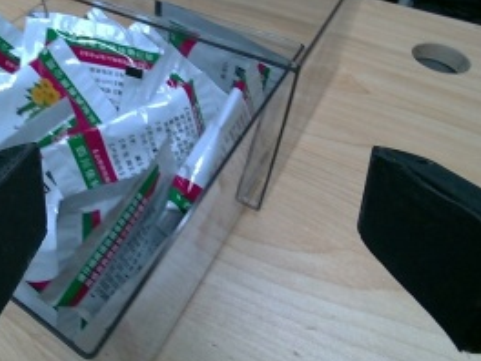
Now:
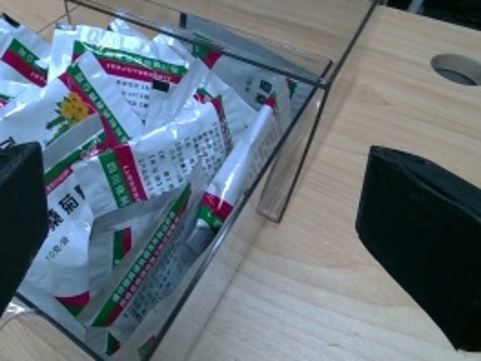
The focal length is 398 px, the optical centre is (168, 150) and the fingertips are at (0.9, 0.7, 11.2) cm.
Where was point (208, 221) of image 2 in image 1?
[178, 203]
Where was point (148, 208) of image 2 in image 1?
[117, 191]
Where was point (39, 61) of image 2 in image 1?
[13, 50]
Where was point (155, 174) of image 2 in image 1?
[126, 158]
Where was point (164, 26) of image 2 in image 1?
[140, 14]
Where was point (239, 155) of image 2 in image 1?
[209, 138]
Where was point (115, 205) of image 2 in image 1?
[86, 188]
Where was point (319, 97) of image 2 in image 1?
[290, 81]
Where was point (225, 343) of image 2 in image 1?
[203, 328]
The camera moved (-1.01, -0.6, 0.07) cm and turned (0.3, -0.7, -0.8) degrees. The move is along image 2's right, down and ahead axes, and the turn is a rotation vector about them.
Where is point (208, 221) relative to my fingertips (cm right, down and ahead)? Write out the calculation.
In image 1: (178, 203)
Lens distortion: small
Without the rotation = (178, 203) rotated by (-0.3, 0.7, 0.8) degrees = (182, 205)
Disparity in x = 182 − 208 = -26 px
Pixels from centre = 182 − 168 = 14 px
Depth = (focal length × move right − pixels from centre × move ahead) ÷ disparity = (398 × (-1.01) − 14 × 0.07) ÷ (-26) = (-401.98 − 0.98) ÷ (-26) = -402.96 ÷ (-26) = 15.5 cm
Right of the camera = (x − centre x) × depth ÷ focal length = (208 − 168) × 15.5 ÷ 398 = 1.6 cm
Down from the camera = (y − centre y) × depth ÷ focal length = (221 − 150) × 15.5 ÷ 398 = 2.8 cm
From the fingertips = (right, down, depth) − fingertips = (1.6, 2.8, 15.5) − (0.9, 0.7, 11.2) = (0.7, 2.1, 4.3) cm
Would closing now pinch that exact spot? no
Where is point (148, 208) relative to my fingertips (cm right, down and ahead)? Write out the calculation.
In image 1: (117, 191)
Lens distortion: small
Without the rotation = (117, 191) rotated by (-0.3, 0.7, 0.8) degrees = (121, 192)
Disparity in x = 121 − 148 = -27 px
Pixels from centre = 121 − 168 = -47 px
Depth = (focal length × move right − pixels from centre × move ahead) ÷ disparity = (398 × (-1.01) − (-47) × 0.07) ÷ (-27) = (-401.98 − (-3.29)) ÷ (-27) = -398.69 ÷ (-27) = 14.8 cm
Right of the camera = (x − centre x) × depth ÷ focal length = (148 − 168) × 14.8 ÷ 398 = -0.7 cm
Down from the camera = (y − centre y) × depth ÷ focal length = (208 − 150) × 14.8 ÷ 398 = 2.2 cm
From the fingertips = (right, down, depth) − fingertips = (-0.7, 2.2, 14.8) − (0.9, 0.7, 11.2) = (-1.6, 1.5, 3.6) cm
Would closing now pinch that exact spot? no
